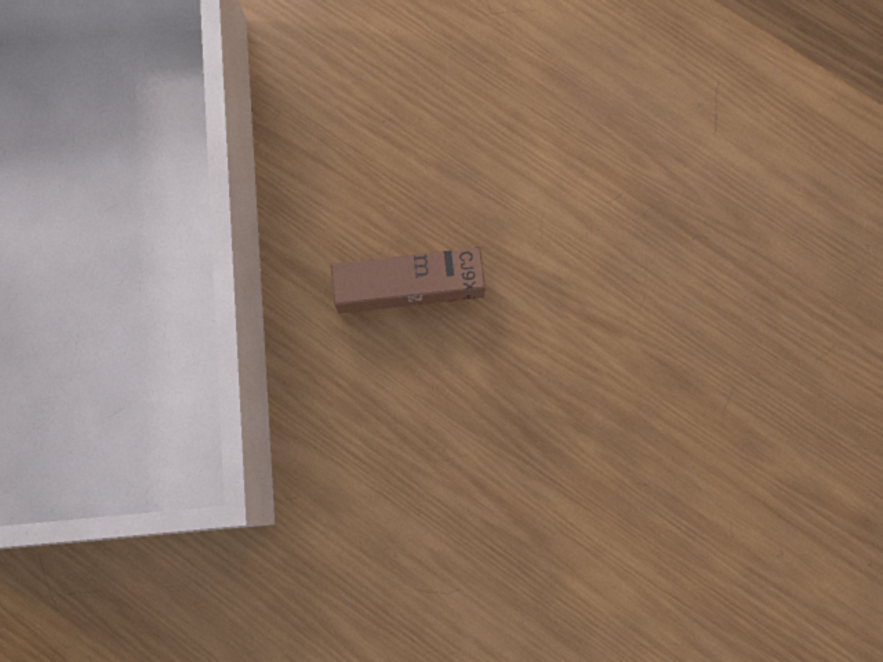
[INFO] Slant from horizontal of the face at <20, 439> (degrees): 0 degrees
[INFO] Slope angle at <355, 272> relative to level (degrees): 0 degrees
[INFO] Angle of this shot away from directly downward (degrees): 11 degrees
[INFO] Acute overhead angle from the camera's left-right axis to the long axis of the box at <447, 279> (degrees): 6 degrees
